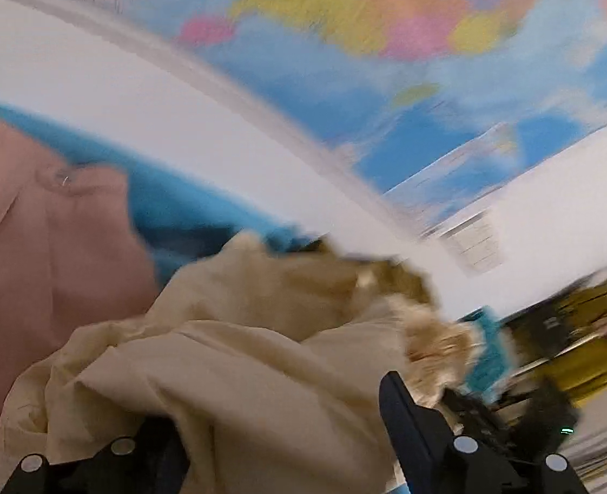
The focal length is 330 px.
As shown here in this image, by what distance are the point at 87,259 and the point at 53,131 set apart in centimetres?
12.9

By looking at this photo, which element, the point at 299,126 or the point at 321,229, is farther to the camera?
the point at 321,229

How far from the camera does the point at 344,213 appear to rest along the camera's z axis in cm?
40.6

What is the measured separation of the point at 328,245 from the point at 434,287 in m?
0.36

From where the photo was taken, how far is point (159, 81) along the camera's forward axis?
0.722 ft

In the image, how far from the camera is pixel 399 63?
0.24 metres

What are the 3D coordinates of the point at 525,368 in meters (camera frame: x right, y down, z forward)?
(0.844, 0.419, 0.997)

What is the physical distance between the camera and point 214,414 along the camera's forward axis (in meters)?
0.08

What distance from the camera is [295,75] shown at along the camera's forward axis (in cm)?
24.3

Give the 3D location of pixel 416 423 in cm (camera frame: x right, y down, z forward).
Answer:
(3.1, 4.6, 7.6)

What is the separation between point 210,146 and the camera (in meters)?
0.29

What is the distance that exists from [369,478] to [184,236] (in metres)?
0.29

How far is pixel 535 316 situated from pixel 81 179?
1369 millimetres

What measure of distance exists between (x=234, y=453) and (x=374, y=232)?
0.39 meters

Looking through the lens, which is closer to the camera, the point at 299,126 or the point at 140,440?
the point at 140,440

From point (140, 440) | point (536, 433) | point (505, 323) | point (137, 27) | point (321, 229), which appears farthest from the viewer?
point (505, 323)

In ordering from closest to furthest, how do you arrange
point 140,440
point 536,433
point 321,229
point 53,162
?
1. point 140,440
2. point 53,162
3. point 536,433
4. point 321,229

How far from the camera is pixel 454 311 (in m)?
0.84

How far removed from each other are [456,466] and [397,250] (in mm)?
458

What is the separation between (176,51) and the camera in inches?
7.99

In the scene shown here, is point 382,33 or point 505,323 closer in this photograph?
point 382,33

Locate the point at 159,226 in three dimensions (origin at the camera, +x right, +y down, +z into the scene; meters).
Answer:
(-0.144, -0.024, 0.315)

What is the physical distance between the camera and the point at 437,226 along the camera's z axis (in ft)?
1.51
